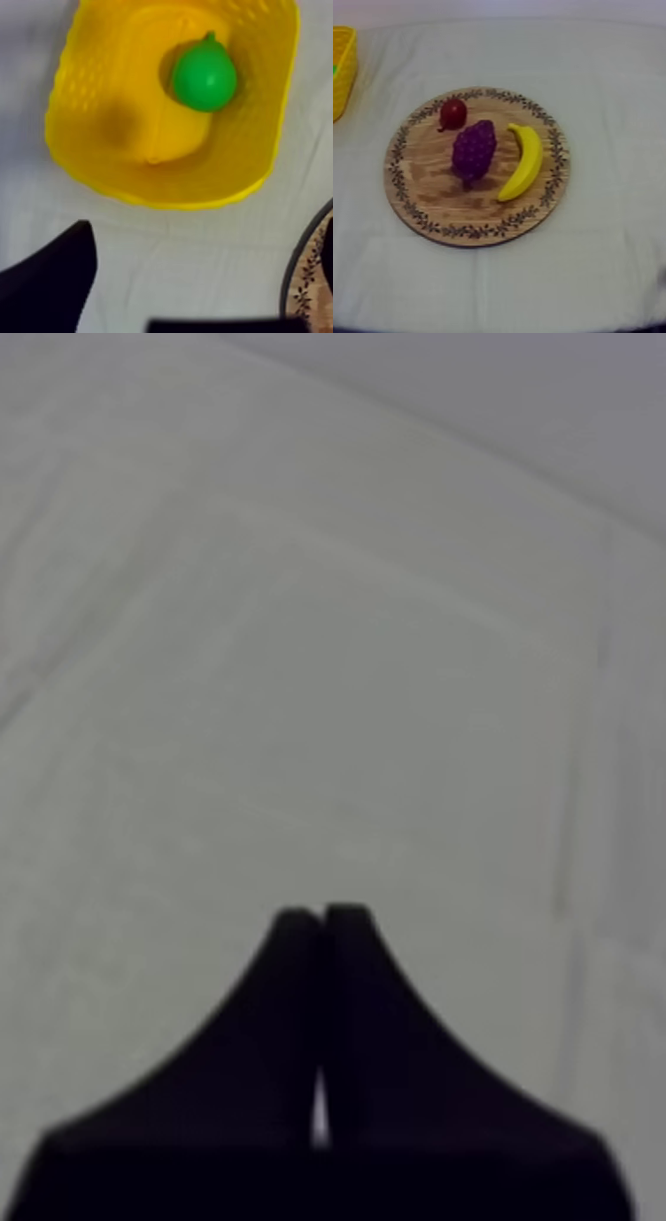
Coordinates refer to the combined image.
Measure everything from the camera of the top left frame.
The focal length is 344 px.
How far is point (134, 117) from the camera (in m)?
0.374
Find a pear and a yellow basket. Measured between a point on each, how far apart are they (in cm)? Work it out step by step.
Pear: pixel (205, 77), depth: about 32.2 cm
Yellow basket: pixel (85, 116), depth: about 31.8 cm
Gap across the image: about 12.2 cm
Depth gap = 32.2 - 31.8 = 0.4 cm
Distance = sqrt(gap across the image^2 + depth gap^2) = sqrt(12.2^2 + 0.4^2) = 12.2 cm
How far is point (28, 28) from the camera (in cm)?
34.0
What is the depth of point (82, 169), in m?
0.256
